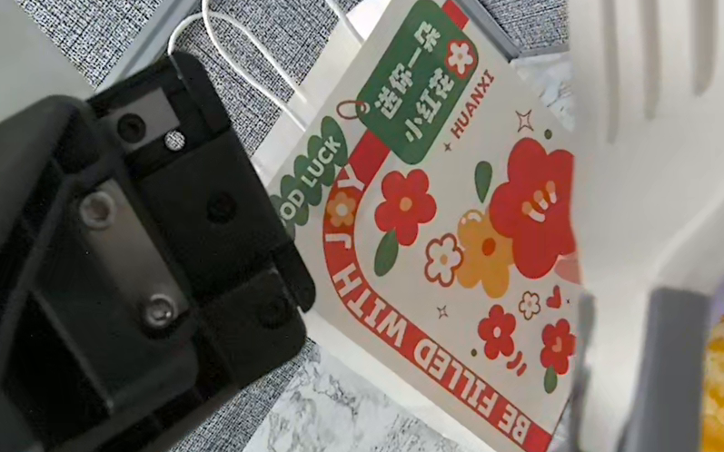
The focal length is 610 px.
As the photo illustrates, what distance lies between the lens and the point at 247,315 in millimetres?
128

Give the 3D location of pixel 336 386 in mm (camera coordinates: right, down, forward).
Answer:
(-33, 176, 715)

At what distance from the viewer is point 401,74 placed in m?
0.386

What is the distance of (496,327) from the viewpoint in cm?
42.6

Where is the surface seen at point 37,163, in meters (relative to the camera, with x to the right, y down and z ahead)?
(-0.050, -0.009, 0.092)

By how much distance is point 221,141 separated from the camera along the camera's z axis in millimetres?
131

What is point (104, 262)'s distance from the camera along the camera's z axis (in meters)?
0.109

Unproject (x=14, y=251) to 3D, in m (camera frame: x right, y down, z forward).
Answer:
(-0.048, 0.003, 0.083)

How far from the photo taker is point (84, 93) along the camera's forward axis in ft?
0.422

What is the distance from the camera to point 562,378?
45.2 cm

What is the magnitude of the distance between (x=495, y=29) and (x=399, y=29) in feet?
1.808

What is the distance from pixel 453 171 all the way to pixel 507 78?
0.248ft

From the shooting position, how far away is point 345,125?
0.369 meters

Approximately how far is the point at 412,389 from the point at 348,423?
0.271 meters

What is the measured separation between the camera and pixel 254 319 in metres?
0.129
